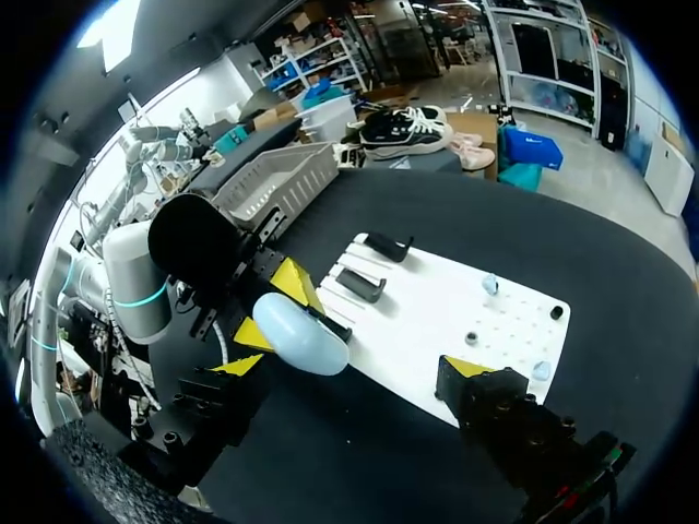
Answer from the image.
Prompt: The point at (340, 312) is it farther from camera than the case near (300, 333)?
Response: yes

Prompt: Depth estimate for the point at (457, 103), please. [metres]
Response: I'd say 2.137 m.

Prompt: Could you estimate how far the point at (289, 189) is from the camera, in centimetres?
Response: I'd estimate 40.7 cm.

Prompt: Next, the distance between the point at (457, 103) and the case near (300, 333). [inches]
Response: Somewhere around 130.1 in.

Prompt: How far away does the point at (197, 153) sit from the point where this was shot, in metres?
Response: 1.039 m.

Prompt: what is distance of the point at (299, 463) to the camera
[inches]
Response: Maybe 7.5 in.

